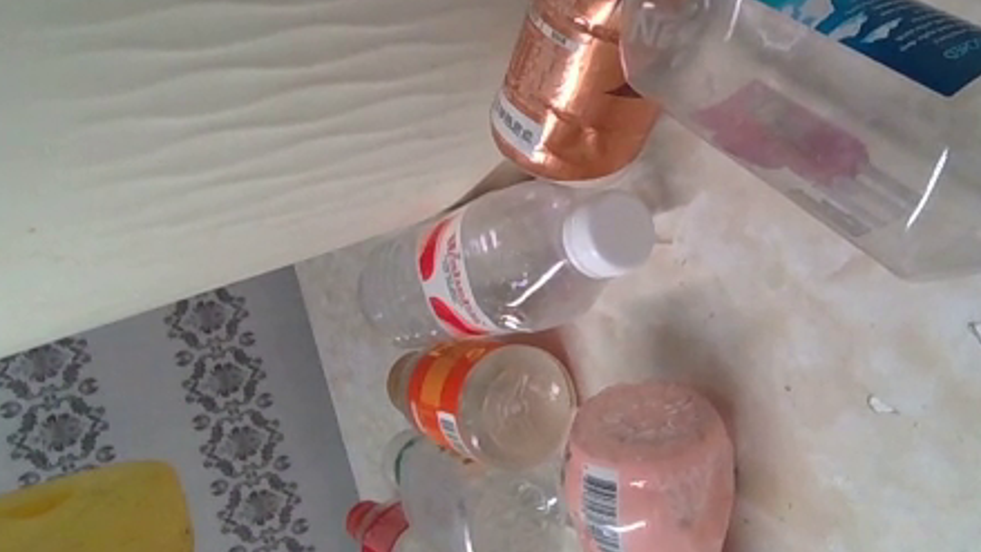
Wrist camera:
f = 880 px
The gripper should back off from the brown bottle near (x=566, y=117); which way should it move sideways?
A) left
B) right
B
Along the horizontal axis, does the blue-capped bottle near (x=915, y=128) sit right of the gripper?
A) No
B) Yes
B
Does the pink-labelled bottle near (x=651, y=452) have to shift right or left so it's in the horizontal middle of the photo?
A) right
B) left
B
